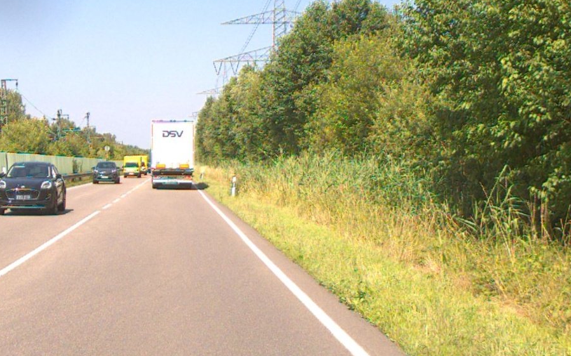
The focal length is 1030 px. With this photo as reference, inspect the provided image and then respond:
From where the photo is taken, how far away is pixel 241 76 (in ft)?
246

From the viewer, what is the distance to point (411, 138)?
2865 cm

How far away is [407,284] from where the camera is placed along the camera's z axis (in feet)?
41.5

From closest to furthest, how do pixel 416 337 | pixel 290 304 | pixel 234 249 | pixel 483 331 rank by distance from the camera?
pixel 483 331 → pixel 416 337 → pixel 290 304 → pixel 234 249

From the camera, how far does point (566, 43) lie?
54.0ft

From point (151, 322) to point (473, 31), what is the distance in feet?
41.3

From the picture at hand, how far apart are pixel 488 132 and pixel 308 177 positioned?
25.4 feet

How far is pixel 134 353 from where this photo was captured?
8309mm

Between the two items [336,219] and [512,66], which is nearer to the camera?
[512,66]

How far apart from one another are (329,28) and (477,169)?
2690 cm

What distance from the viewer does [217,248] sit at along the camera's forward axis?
1907 cm

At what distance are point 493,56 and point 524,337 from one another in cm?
1157

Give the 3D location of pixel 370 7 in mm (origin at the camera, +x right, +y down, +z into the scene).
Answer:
(3996, -7689, 49159)

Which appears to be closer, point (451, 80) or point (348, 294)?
point (348, 294)

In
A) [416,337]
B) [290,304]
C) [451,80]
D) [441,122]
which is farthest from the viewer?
[441,122]

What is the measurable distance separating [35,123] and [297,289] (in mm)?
68093

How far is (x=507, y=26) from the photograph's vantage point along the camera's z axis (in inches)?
791

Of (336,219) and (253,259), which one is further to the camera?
(336,219)

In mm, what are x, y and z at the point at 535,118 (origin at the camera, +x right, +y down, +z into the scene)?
(4471, -1028, 19008)

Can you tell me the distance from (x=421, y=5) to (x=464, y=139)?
2941 millimetres

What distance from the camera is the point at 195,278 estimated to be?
13.9 meters

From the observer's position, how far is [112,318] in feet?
33.3

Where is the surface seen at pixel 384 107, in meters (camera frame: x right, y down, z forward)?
(2.86, -1.97, 30.35)
